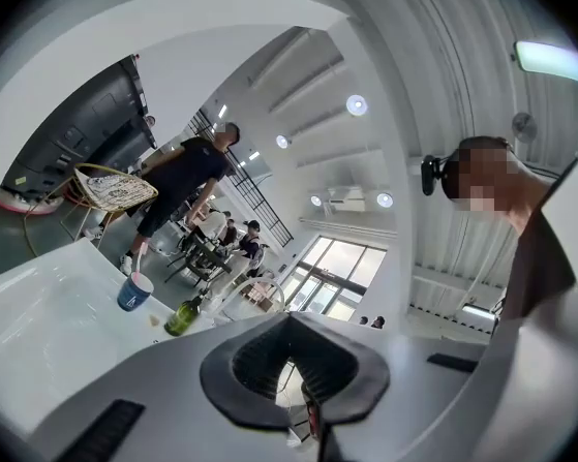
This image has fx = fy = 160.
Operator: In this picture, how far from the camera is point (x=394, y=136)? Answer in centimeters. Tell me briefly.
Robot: Point (x=394, y=136) sits 110.9 centimeters from the camera.
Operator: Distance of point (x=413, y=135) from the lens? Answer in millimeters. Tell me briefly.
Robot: Point (x=413, y=135) lies at roughly 1149 millimeters from the camera.
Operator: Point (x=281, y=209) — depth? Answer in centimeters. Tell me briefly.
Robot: In camera coordinates, point (x=281, y=209) has a depth of 743.2 centimeters.
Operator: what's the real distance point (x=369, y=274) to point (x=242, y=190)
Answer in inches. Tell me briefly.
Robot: The straight-line distance between point (x=369, y=274) and point (x=242, y=190) is 228.9 inches.
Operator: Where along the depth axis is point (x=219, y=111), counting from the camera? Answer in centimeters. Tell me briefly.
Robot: The depth of point (x=219, y=111) is 509.5 centimeters.
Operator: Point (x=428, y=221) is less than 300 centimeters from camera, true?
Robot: yep
